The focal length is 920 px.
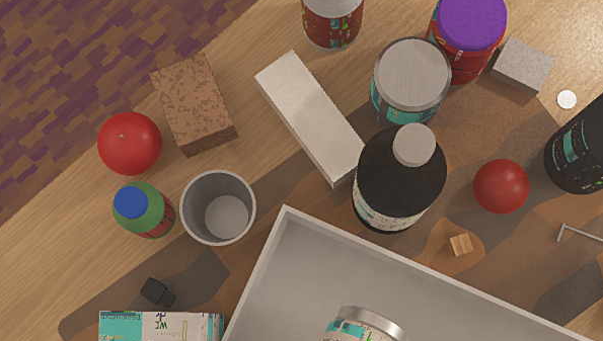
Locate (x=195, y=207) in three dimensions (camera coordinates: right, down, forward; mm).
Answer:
(-108, 38, 931)

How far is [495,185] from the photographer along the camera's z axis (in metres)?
0.92

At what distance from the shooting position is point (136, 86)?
66.48 inches

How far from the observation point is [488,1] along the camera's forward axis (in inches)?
34.16

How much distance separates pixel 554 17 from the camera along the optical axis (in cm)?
99.8

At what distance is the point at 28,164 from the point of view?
1.67 metres

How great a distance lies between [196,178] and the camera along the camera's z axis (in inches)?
35.18

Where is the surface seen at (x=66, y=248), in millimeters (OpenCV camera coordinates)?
(-248, 82, 971)

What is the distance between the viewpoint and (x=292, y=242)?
963 mm

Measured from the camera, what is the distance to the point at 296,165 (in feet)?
3.21

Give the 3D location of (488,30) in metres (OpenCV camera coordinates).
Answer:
(0.174, -0.130, 0.863)

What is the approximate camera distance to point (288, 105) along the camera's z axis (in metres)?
0.94
